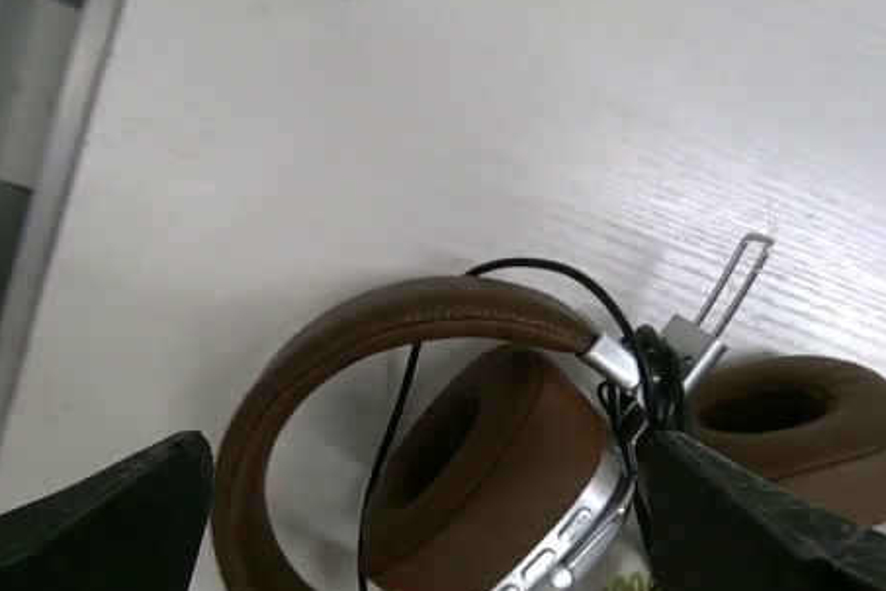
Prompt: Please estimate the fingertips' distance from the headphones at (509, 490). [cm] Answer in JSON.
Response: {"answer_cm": 4.0}

